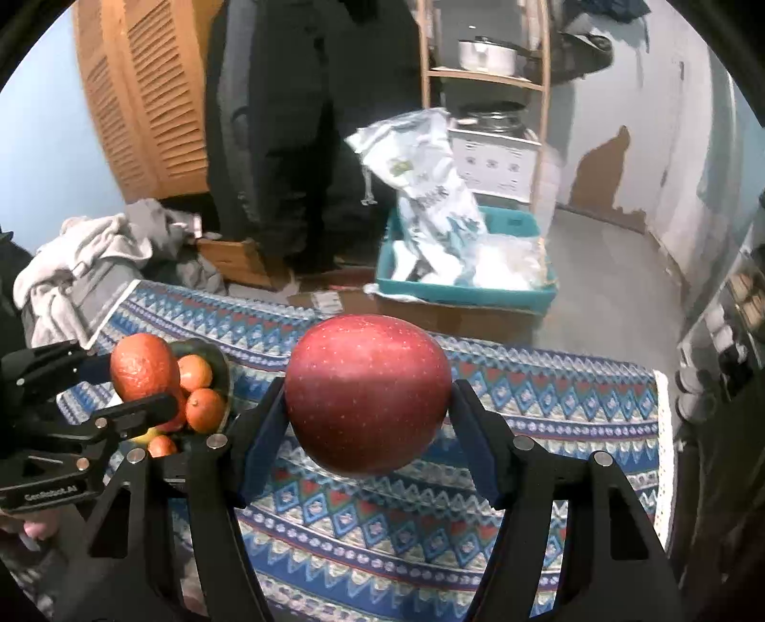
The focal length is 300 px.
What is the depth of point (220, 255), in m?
0.973
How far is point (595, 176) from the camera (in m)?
1.084
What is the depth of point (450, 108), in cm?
74.8
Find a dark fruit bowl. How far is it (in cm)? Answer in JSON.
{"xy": [218, 359], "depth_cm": 39.6}
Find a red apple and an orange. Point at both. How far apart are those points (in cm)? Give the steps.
Red apple: at (367, 394), depth ≈ 9.4 cm
Orange: at (144, 367), depth ≈ 12.0 cm
Difference in the image plane ≈ 11.8 cm
Depth difference = 12.0 - 9.4 = 2.6 cm
Distance = sqrt(difference in the image plane^2 + depth difference^2) = sqrt(11.8^2 + 2.6^2) = 12.1 cm
